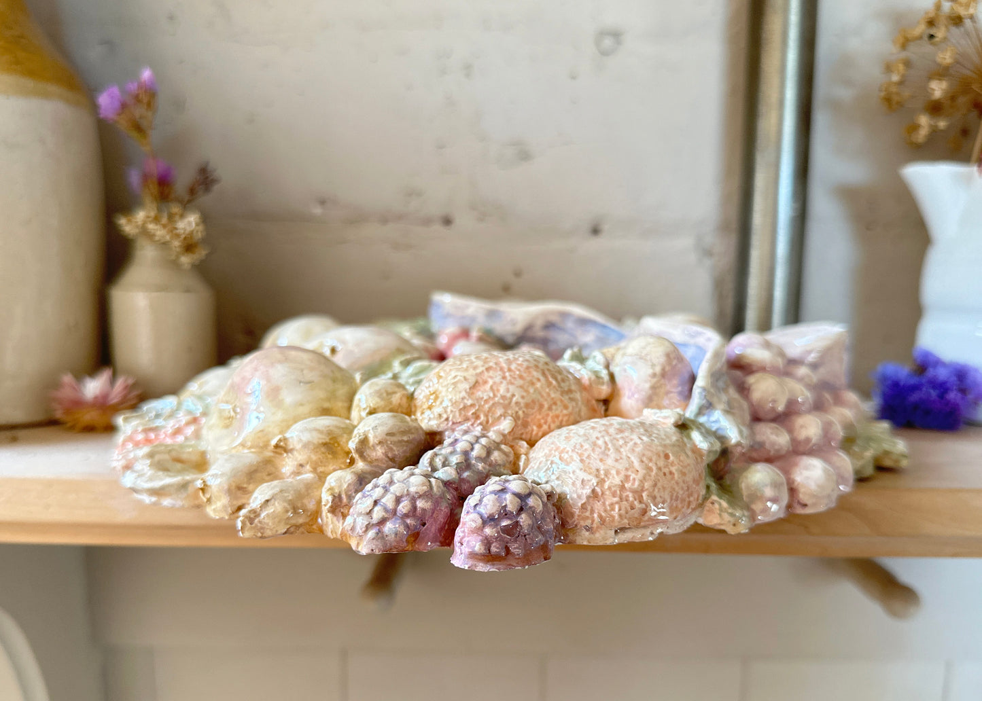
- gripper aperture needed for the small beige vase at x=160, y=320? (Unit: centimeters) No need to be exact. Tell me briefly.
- 6 cm
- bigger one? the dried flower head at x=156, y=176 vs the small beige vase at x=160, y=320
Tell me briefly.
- Larger one: the dried flower head.
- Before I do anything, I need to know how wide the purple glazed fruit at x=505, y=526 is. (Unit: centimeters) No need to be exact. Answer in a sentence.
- My estimate is 4 cm.
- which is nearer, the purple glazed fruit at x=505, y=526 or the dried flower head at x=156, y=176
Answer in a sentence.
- That would be the purple glazed fruit.
